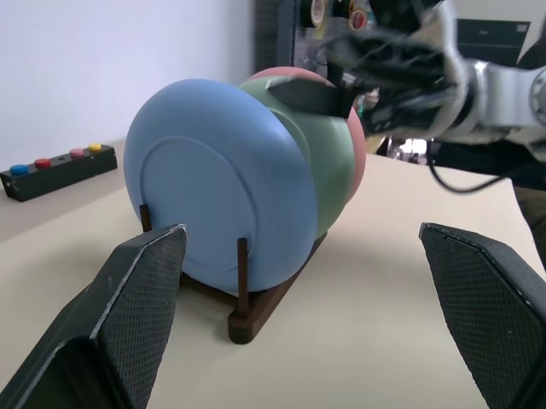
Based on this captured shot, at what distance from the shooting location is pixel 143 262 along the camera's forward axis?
0.239 ft

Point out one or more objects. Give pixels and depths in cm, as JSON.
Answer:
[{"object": "green plate", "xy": [332, 166], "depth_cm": 31.2}, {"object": "pink plate", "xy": [357, 147], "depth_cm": 35.1}]

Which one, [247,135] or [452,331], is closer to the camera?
[452,331]

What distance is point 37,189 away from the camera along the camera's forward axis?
0.49 metres

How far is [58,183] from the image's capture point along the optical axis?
1.711 ft

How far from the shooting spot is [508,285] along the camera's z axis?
65 mm

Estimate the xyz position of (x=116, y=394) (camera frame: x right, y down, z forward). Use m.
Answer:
(-0.028, 0.034, 0.061)

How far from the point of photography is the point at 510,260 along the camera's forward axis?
7.1 cm

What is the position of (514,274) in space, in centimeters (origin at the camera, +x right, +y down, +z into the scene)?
(4.7, 1.3, 6.7)

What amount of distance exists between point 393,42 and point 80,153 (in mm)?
529

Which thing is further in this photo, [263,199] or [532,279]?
[263,199]

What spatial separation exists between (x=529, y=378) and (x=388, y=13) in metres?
0.25

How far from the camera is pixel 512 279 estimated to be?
0.215 ft

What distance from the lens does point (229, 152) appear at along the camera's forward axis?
0.745ft

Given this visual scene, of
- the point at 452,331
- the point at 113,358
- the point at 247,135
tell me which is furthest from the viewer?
the point at 247,135

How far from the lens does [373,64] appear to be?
0.20 m

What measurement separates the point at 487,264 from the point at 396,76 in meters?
0.16

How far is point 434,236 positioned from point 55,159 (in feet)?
1.96
